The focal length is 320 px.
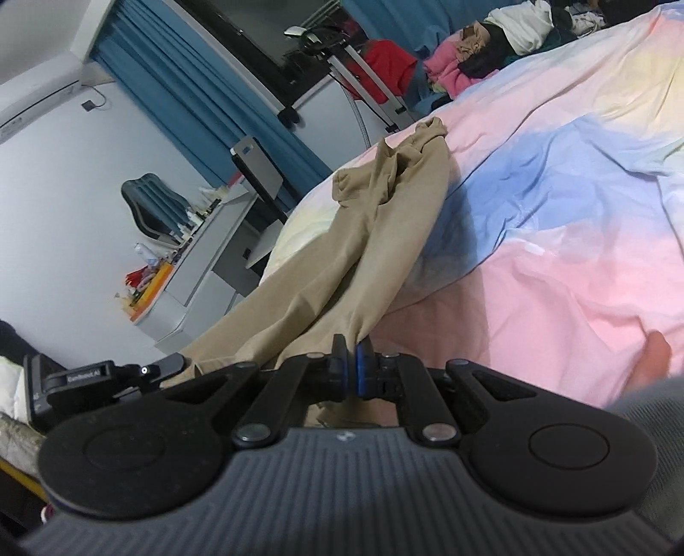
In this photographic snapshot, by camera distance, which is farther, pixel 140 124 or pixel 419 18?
pixel 140 124

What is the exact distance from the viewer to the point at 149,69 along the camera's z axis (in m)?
1.49

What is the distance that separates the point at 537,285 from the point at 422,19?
153.7cm

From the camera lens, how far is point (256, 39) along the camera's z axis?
156.5cm

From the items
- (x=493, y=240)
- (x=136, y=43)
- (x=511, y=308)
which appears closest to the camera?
(x=511, y=308)

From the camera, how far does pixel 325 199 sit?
0.76 metres

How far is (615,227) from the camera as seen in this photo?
0.23 m

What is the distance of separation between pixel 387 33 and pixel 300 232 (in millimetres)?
1228

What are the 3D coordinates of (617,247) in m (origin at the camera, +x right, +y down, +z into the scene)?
(0.262, -0.017, 0.222)

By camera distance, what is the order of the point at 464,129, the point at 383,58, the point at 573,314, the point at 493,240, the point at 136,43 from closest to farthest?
the point at 573,314
the point at 493,240
the point at 464,129
the point at 383,58
the point at 136,43

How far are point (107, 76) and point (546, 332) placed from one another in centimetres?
266.5

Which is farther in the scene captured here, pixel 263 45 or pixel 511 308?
pixel 263 45

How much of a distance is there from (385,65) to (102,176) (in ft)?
5.24

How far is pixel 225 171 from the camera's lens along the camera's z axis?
198.4 centimetres

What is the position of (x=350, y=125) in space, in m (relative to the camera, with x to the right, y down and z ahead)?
(0.020, -0.813, 1.735)

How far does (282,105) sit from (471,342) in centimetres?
189.9

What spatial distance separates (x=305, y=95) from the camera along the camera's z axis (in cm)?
166.4

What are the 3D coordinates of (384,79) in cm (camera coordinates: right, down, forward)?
(16.4, -81.6, 122.4)

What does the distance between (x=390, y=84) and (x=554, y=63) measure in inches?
35.61

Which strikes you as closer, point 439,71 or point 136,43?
point 439,71

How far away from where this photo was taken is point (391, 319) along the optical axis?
380mm

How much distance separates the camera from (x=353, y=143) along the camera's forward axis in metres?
1.81

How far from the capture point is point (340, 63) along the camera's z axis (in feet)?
3.44
